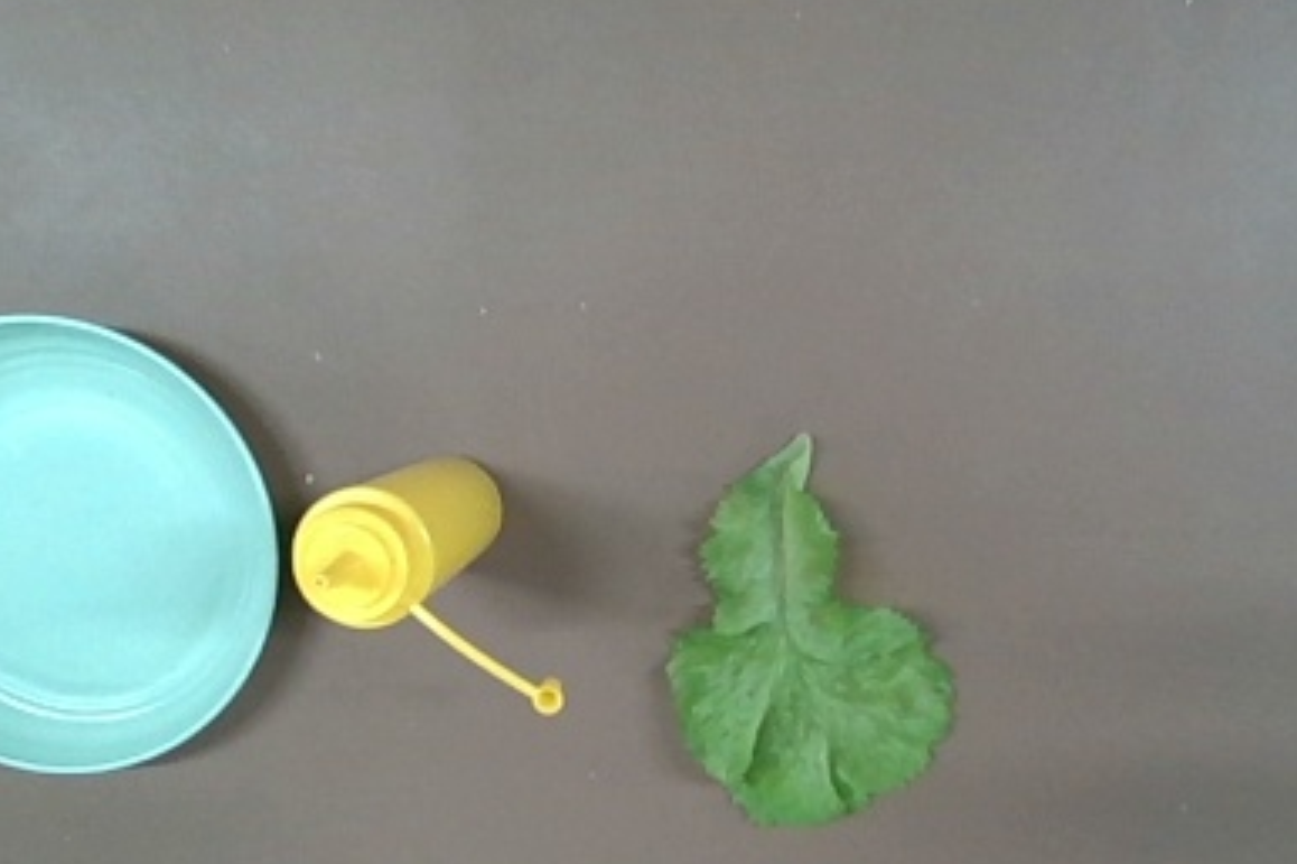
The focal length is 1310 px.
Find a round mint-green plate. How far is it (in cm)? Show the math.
Location: (45, 512)
Endpoints: (48, 317), (48, 771)
Size in pixels = 771 - 317 = 454 px
True size ≈ 19.7 cm
Depth = focal length * true size / size in pixels = 1310 * 19.7 / 454 = 56.8 cm
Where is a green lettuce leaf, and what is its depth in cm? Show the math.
Location: (814, 697)
Endpoints: (709, 527), (872, 798)
Size in pixels = sqrt((872 - 709)^2 + (798 - 527)^2) = 316 px
True size ≈ 14.1 cm
Depth = focal length * true size / size in pixels = 1310 * 14.1 / 316 = 58.5 cm
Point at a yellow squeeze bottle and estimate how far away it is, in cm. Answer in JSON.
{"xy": [381, 542], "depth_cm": 41.8}
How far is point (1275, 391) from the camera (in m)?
0.55
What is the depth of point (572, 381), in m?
0.56
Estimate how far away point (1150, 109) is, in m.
0.53
